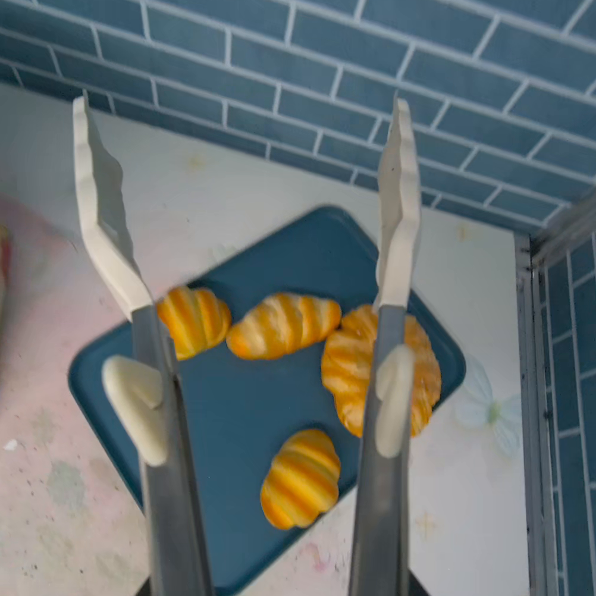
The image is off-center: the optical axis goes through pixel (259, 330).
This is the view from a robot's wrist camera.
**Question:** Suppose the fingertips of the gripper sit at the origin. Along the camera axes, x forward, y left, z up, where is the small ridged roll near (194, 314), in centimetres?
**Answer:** (30.5, 7.7, 8.8)

